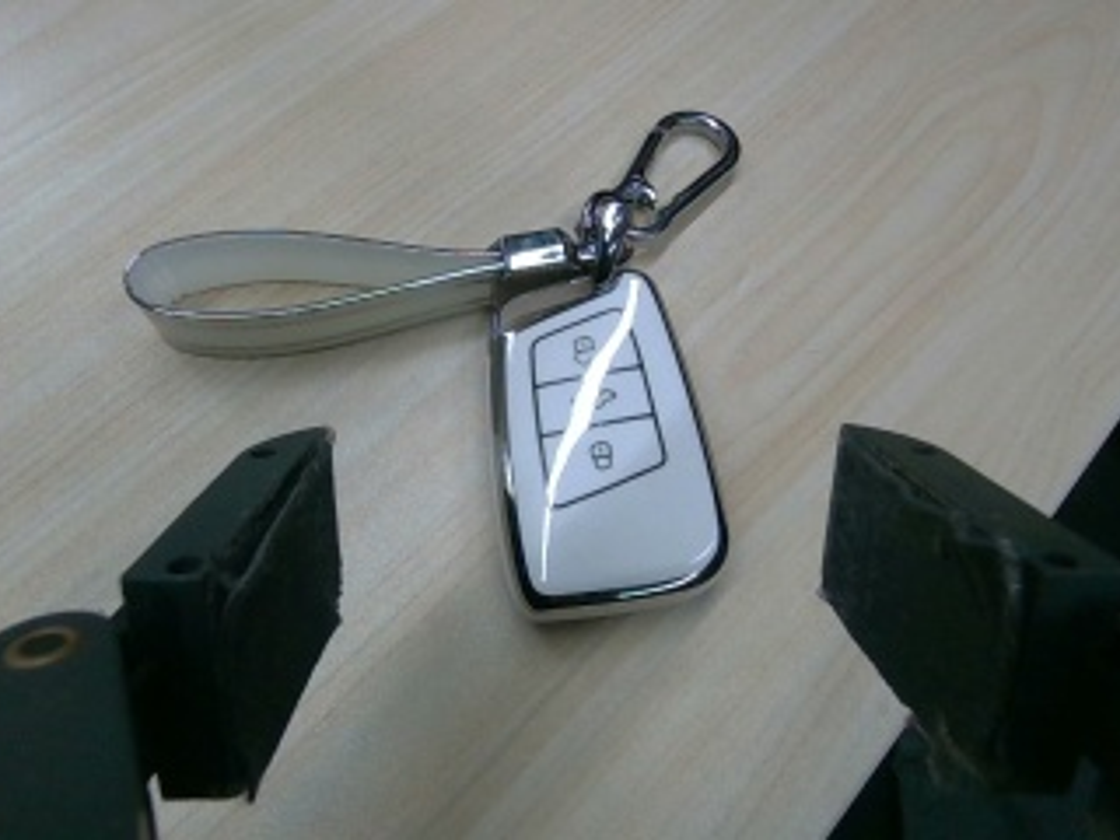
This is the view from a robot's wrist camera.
Determine the physical width of the key fob at (614,523).
A. 0.018 m
B. 0.037 m
Answer: B
Please tell me the depth of the key fob at (614,523) as seen from the camera.
A. 0.266 m
B. 0.132 m
Answer: B
Can you estimate how long the key fob at (614,523) is?
A. 0.014 m
B. 0.007 m
C. 0.028 m
D. 0.057 m
Answer: D
